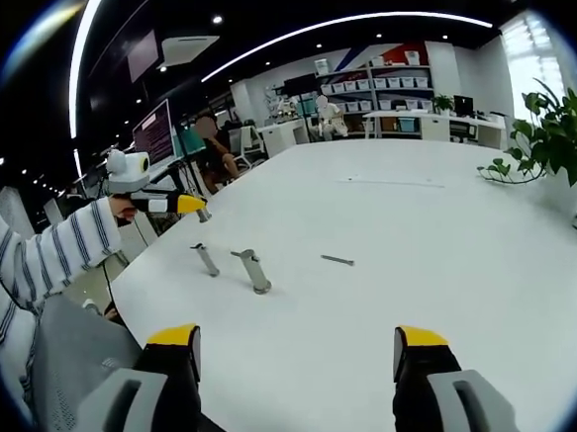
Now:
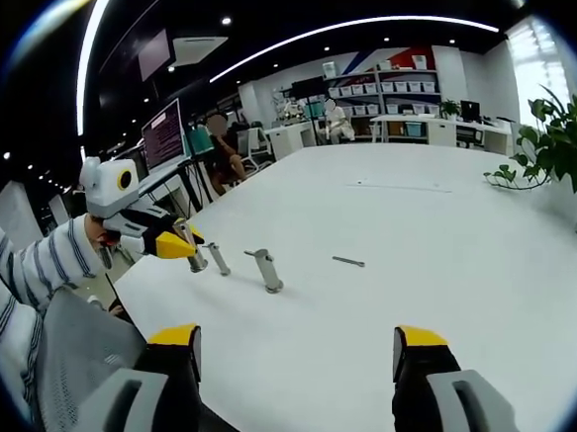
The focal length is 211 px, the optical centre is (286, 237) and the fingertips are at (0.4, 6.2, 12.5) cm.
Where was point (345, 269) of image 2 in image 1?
[334, 268]
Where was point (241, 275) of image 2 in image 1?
[230, 276]
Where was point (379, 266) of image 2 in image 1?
[369, 264]
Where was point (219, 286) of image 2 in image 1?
[208, 287]
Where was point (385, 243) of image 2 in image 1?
[376, 240]
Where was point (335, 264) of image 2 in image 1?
[324, 263]
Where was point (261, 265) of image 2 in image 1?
[248, 266]
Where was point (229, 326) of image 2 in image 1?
[220, 327]
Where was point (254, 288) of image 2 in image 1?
[243, 288]
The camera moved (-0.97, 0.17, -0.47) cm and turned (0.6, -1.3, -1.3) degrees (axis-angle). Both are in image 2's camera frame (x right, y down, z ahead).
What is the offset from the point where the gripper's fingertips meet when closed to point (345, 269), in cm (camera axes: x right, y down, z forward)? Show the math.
Same point in image 1: (334, 268)
Lens distortion: small
Corrected for the turn = (334, 268) rotated by (-0.6, 1.3, 1.3) degrees = (338, 272)
Shift in x = 338 − 345 = -7 px, too small to triangulate
Depth by eye ≈ 29.3 cm
Right of the camera ≈ 8.5 cm
Down from the camera ≈ 4.7 cm
From the fingertips = (right, down, depth) − fingertips = (8.5, 4.7, 29.3) − (0.4, 6.2, 12.5) = (8.1, -1.5, 16.8) cm
Between the fingers? no
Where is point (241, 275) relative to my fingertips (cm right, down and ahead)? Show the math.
Same point in image 1: (230, 276)
Lens distortion: small
Corrected for the turn = (230, 276) rotated by (-0.6, 1.3, 1.3) degrees = (234, 277)
Shift in x = 234 − 241 = -7 px, too small to triangulate
Depth by eye ≈ 34.0 cm
Right of the camera ≈ -7.3 cm
Down from the camera ≈ 6.3 cm
From the fingertips = (right, down, depth) − fingertips = (-7.3, 6.3, 34.0) − (0.4, 6.2, 12.5) = (-7.7, 0.1, 21.5) cm
Between the fingers? no
